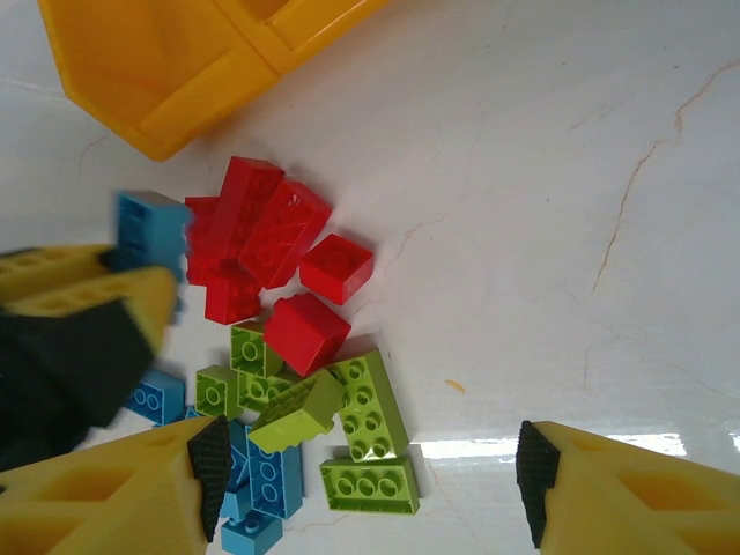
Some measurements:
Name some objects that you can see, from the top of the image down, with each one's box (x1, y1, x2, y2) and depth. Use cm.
- yellow plastic tray: [39, 0, 388, 161], 33.1 cm
- red toy brick: [207, 156, 284, 260], 28.0 cm
- red toy brick: [238, 180, 332, 289], 27.6 cm
- red toy brick: [185, 197, 219, 286], 32.1 cm
- red toy brick: [299, 234, 373, 305], 26.0 cm
- red toy brick: [205, 260, 261, 325], 30.0 cm
- red toy brick: [264, 293, 350, 377], 27.2 cm
- green toy brick: [230, 321, 283, 377], 31.3 cm
- green toy brick: [326, 349, 409, 461], 27.1 cm
- green toy brick: [195, 365, 243, 420], 33.3 cm
- green toy brick: [250, 370, 345, 453], 24.7 cm
- green toy brick: [237, 370, 301, 413], 32.7 cm
- green toy brick: [320, 457, 420, 515], 28.5 cm

